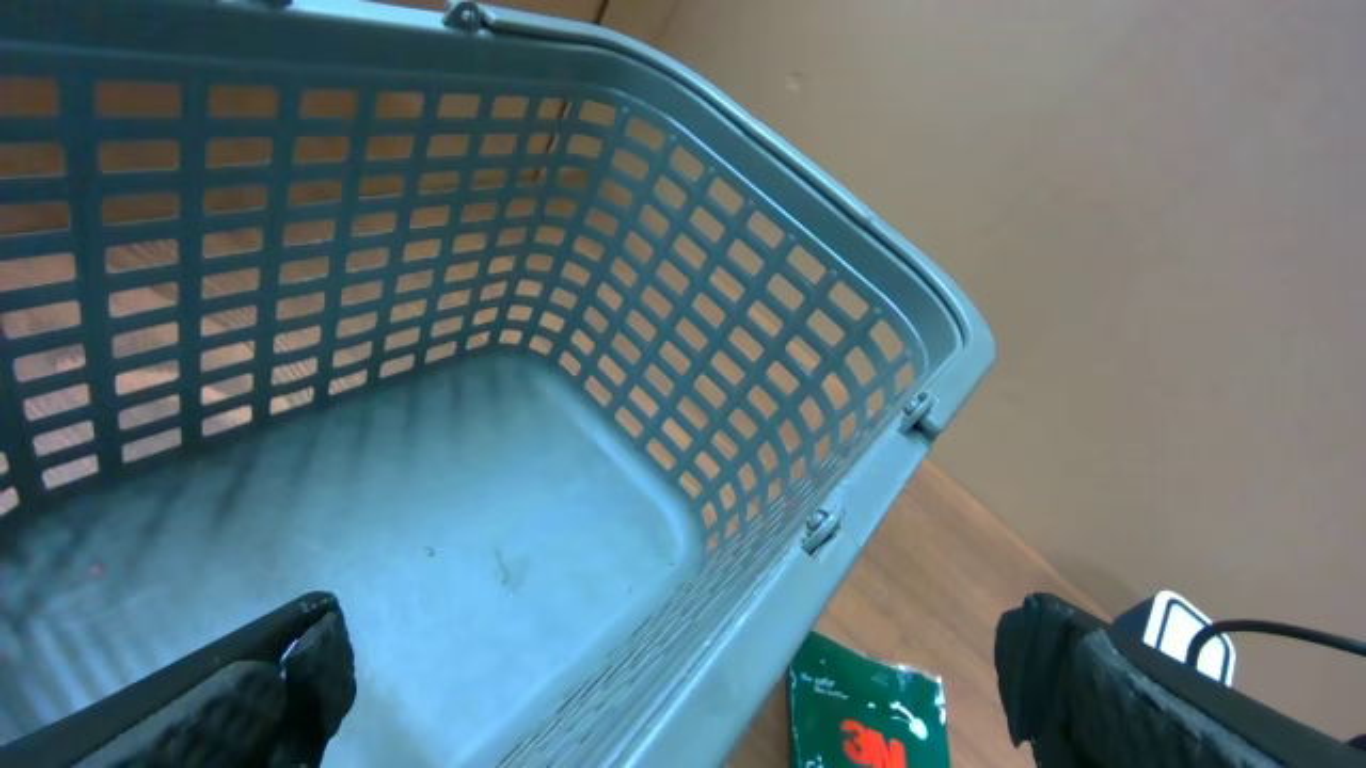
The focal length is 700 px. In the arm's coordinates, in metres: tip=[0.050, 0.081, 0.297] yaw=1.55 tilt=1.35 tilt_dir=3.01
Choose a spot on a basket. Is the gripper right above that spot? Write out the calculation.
Basket: at (705, 278)
Going straight down, the gripper lands: below the image
Gap right in the image ≈ 0.081 m
Gap up in the image ≈ 0.335 m
Image right, in the arm's axes = (cos(yaw), sin(yaw)) = (cos(1.55), sin(1.55)) = (0.021, 1.000)
Image up, in the arm's axes = (-sin(yaw), cos(yaw)) = (-1.000, 0.021)
Move = gap right × image right + gap up × image up = 0.081 × (0.021, 1.000) + 0.335 × (-1.000, 0.021) = (-0.333, 0.088) m
Goal = tip + move = (0.050, 0.081) + (-0.333, 0.088) = (-0.283, 0.169) m
Length of the move = √((-0.333)² + 0.088²) = 0.344 m
Lined up (within 0.02 m)? 0.344 ≥ 0.02, so no
